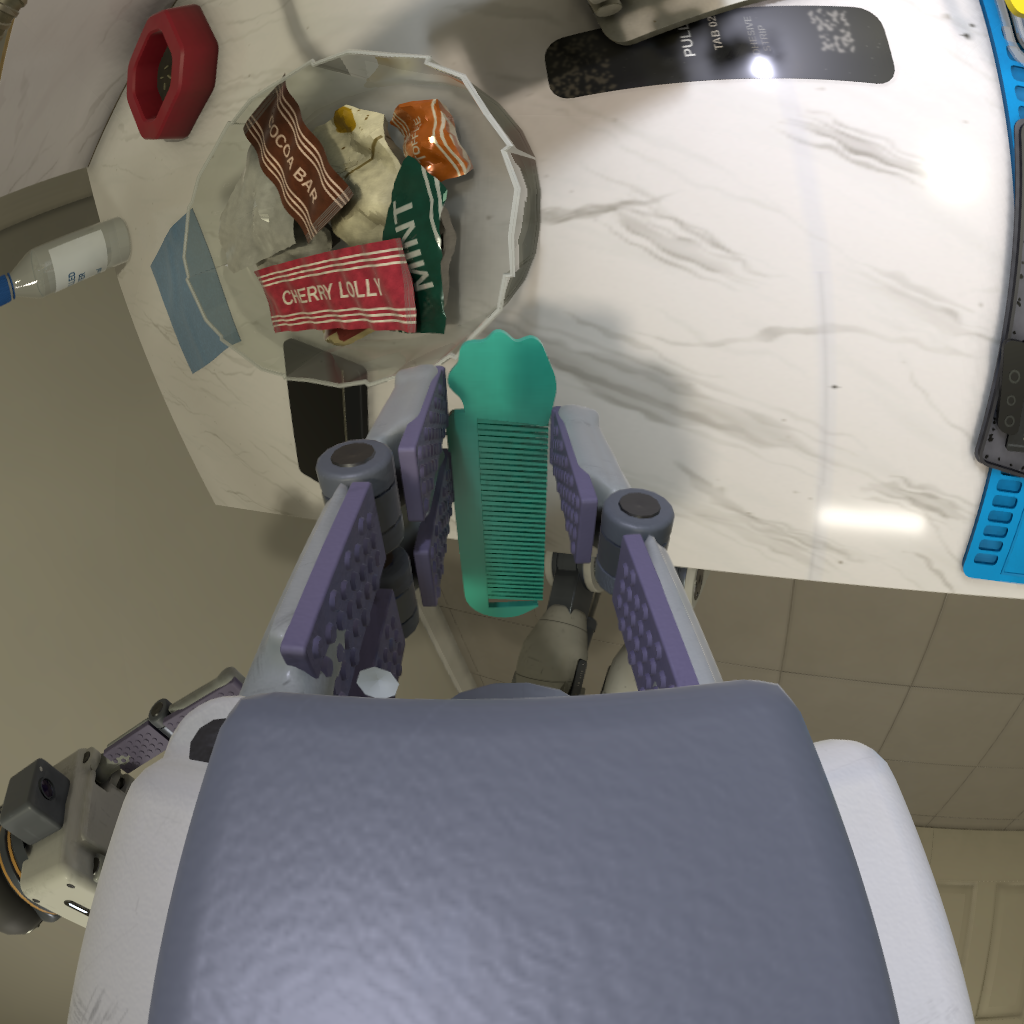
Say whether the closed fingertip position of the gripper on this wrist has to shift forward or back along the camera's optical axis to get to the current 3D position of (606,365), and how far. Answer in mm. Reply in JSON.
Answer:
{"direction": "forward", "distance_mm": 115}

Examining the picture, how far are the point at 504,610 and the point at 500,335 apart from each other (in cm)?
10.3

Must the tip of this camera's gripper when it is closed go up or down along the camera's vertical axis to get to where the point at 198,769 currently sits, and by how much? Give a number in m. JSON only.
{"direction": "down", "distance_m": 0.038}

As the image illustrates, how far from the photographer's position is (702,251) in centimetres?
19.0

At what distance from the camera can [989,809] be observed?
3.458ft

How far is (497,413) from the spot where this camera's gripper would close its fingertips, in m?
0.018

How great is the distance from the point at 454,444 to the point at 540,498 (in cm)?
3.3

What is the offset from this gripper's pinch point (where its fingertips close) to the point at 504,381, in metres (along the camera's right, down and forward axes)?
(0.001, -0.023, 0.002)

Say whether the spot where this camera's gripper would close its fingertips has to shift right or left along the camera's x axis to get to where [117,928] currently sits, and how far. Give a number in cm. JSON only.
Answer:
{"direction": "left", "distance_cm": 3.0}

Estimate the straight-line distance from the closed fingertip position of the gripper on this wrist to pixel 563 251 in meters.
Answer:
0.148

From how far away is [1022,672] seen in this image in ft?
2.655

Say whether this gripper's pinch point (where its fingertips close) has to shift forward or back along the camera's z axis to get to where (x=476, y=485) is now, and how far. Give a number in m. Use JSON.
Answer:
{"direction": "forward", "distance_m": 0.022}

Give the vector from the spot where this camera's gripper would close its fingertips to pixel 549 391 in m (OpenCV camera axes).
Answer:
(0.013, -0.021, 0.005)

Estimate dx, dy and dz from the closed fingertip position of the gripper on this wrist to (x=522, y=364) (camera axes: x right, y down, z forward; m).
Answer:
(0.006, -0.027, 0.000)

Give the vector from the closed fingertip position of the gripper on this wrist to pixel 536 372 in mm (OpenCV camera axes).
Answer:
(10, -26, 1)

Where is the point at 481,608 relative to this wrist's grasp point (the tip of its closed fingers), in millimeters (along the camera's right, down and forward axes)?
(-8, 48, 54)

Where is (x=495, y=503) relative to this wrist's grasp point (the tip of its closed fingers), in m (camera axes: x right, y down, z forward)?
(-0.002, 0.009, 0.027)

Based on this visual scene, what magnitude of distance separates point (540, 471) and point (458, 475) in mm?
25

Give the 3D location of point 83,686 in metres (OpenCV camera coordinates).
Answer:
(-1.016, 0.414, 0.845)

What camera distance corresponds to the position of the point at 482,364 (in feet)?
0.431
